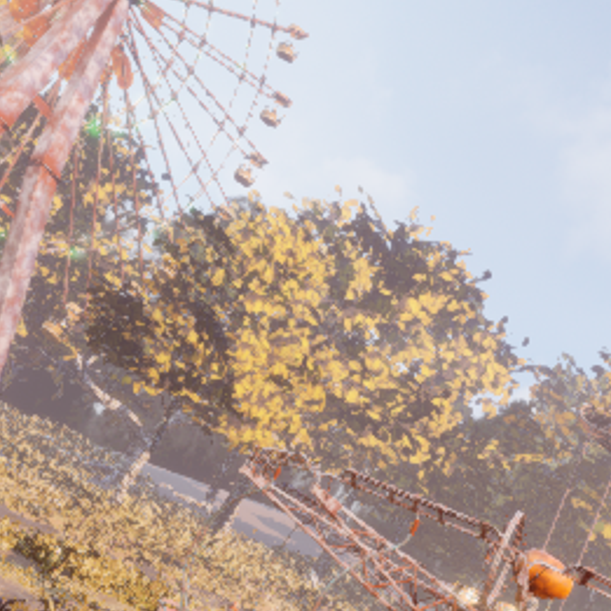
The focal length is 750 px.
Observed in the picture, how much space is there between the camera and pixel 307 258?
44.1 meters

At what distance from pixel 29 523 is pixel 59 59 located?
24834mm

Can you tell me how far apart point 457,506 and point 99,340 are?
142ft

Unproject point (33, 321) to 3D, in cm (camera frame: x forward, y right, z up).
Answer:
(7095, -2406, -183)

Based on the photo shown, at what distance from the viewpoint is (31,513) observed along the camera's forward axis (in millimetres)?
34575

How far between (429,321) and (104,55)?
32.1m

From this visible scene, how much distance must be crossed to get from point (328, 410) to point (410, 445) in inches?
406

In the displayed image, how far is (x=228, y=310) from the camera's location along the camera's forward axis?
4776 cm

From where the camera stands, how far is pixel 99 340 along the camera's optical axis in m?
37.4

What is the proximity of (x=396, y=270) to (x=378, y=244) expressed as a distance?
2.94 metres

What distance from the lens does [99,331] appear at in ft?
124

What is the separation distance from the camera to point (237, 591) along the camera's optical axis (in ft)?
143

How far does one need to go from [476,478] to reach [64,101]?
52149mm

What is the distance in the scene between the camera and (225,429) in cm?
4352

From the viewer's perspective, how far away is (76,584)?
770 inches

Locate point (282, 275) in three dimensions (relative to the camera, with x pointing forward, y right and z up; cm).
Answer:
(4283, -104, 155)

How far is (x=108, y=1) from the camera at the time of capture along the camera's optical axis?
45.2 metres

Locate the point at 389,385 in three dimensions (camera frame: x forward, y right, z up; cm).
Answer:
(5768, 688, -639)
